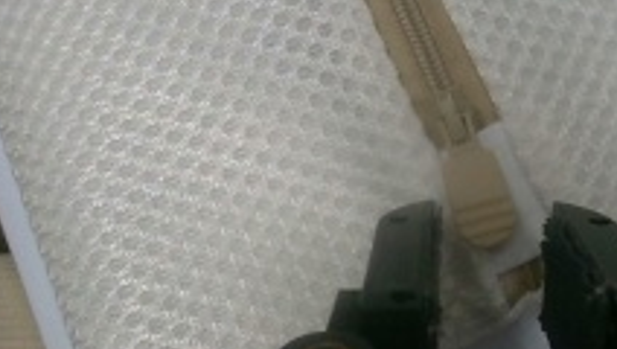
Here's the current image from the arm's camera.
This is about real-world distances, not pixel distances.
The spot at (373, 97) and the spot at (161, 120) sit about 43 millimeters from each other.
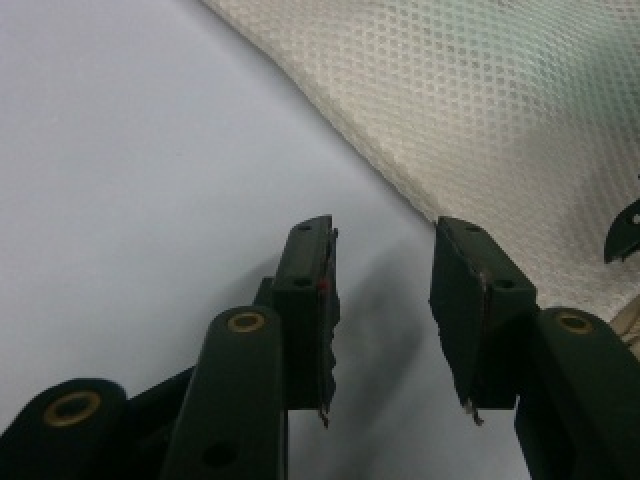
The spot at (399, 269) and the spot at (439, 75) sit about 73 millimeters from each other.
